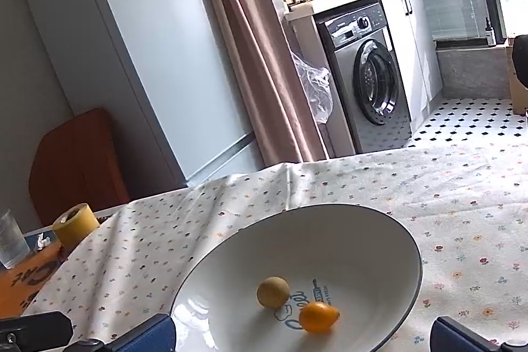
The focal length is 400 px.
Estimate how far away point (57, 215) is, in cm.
119.4
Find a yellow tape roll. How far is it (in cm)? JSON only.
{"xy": [75, 223], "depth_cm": 59.4}
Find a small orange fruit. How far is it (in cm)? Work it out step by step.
Pixel: (317, 317)
Edge pixels: (299, 317), (339, 317)
Size in the image = 339 - 299 = 40 px
Real size ≈ 3.0 cm
Depth = focal length × real size / size in the image = 400 × 3.0 / 40 = 30.0 cm
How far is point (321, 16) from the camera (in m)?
1.56
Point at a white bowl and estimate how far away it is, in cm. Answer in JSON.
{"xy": [350, 257], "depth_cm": 35.2}
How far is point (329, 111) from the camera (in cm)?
163.6
